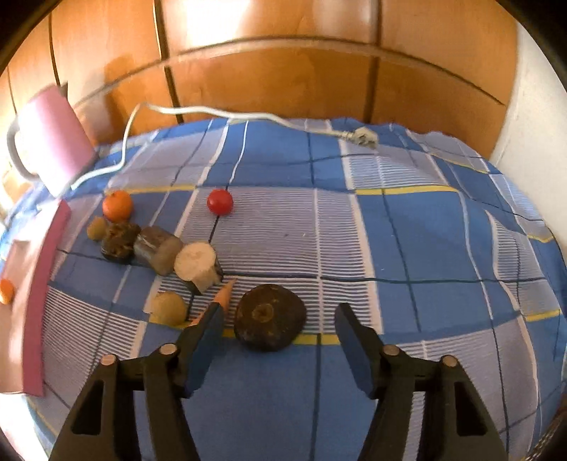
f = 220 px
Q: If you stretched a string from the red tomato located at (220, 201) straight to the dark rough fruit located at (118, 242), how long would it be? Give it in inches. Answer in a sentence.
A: As the crow flies, the red tomato to the dark rough fruit located at (118, 242) is 4.2 in.
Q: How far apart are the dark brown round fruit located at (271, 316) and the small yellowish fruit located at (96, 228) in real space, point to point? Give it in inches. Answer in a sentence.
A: Taking depth into account, the dark brown round fruit located at (271, 316) and the small yellowish fruit located at (96, 228) are 8.7 in apart.
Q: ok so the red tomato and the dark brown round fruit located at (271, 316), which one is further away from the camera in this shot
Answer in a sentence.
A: Comparing the red tomato with the dark brown round fruit located at (271, 316), the object at greater depth is the red tomato.
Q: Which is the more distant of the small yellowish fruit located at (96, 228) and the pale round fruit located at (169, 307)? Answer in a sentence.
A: Seen from the camera, of the small yellowish fruit located at (96, 228) and the pale round fruit located at (169, 307) the further one is the small yellowish fruit.
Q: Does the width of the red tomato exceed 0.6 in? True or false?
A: True
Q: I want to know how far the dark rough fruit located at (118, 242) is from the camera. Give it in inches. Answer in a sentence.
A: In this image, the depth of the dark rough fruit located at (118, 242) is roughly 6.5 in.
